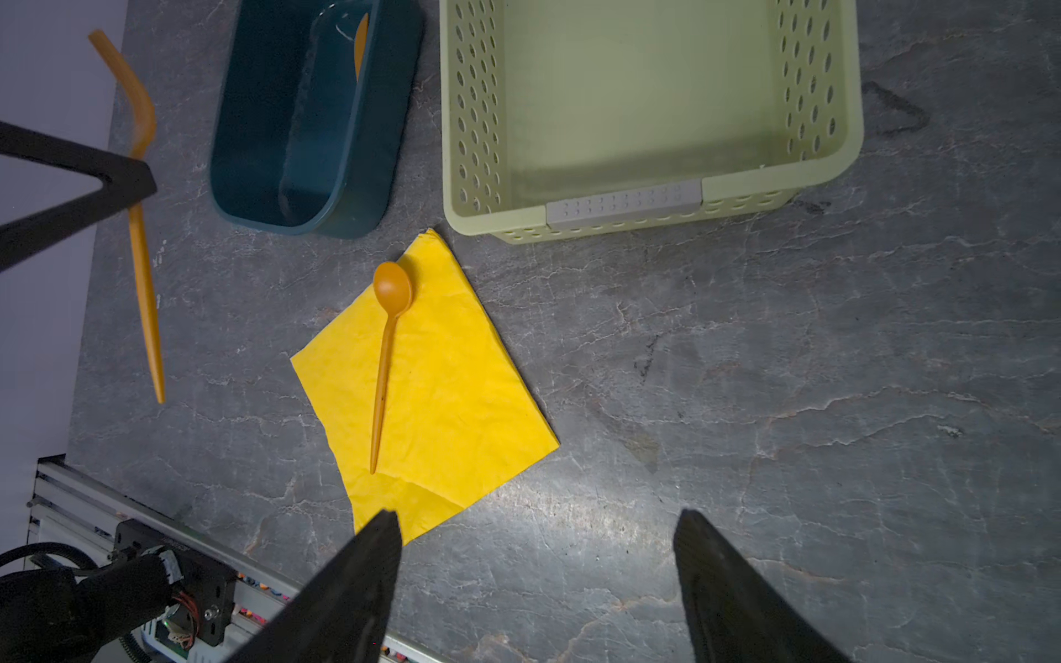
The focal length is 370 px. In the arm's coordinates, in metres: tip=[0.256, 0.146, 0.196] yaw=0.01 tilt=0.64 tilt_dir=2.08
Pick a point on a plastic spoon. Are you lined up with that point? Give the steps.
Plastic spoon: at (392, 284)
Spot straight below the gripper: (617, 416)
Error right in the picture ≈ -0.185 m
Error up in the picture ≈ 0.098 m
Picture right, in the arm's axes = (cos(yaw), sin(yaw)) = (cos(0.01), sin(0.01)) = (1.000, 0.010)
Picture up, in the arm's axes = (-sin(yaw), cos(yaw)) = (-0.010, 1.000)
Move = error right · picture right + error up · picture up = -0.185 · (1.000, 0.010) + 0.098 · (-0.010, 1.000) = (-0.186, 0.096) m
New position = tip + move = (0.256, 0.146) + (-0.186, 0.096) = (0.070, 0.242) m
Length of the move = √((-0.186)² + 0.096²) = 0.209 m
Lined up (within 0.02 m)? 0.209 ≥ 0.02, so no
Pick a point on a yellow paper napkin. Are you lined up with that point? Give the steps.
Yellow paper napkin: at (466, 429)
Spot straight below the gripper: (617, 416)
Error right in the picture ≈ -0.120 m
Error up in the picture ≈ -0.015 m
Picture right, in the arm's axes = (cos(yaw), sin(yaw)) = (cos(0.01), sin(0.01)) = (1.000, 0.010)
Picture up, in the arm's axes = (-sin(yaw), cos(yaw)) = (-0.010, 1.000)
Move = error right · picture right + error up · picture up = -0.120 · (1.000, 0.010) + (-0.015) · (-0.010, 1.000) = (-0.120, -0.016) m
New position = tip + move = (0.256, 0.146) + (-0.120, -0.016) = (0.136, 0.130) m
Length of the move = √((-0.120)² + (-0.016)²) = 0.121 m
Lined up (within 0.02 m)? 0.121 ≥ 0.02, so no
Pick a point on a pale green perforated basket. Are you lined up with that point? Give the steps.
Pale green perforated basket: at (613, 102)
Spot straight below the gripper: (617, 416)
Error right in the picture ≈ 0.002 m
Error up in the picture ≈ 0.216 m
Picture right, in the arm's axes = (cos(yaw), sin(yaw)) = (cos(0.01), sin(0.01)) = (1.000, 0.010)
Picture up, in the arm's axes = (-sin(yaw), cos(yaw)) = (-0.010, 1.000)
Move = error right · picture right + error up · picture up = 0.002 · (1.000, 0.010) + 0.216 · (-0.010, 1.000) = (0.000, 0.216) m
New position = tip + move = (0.256, 0.146) + (0.000, 0.216) = (0.256, 0.362) m
Length of the move = √(0.000² + 0.216²) = 0.216 m
Lined up (within 0.02 m)? 0.216 ≥ 0.02, so no
